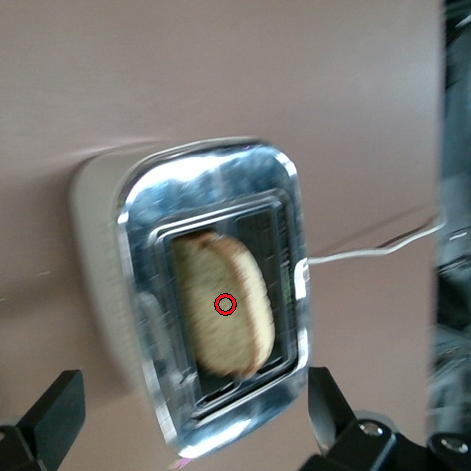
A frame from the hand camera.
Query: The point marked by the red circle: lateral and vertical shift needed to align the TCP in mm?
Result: Right 14 mm / up 3 mm
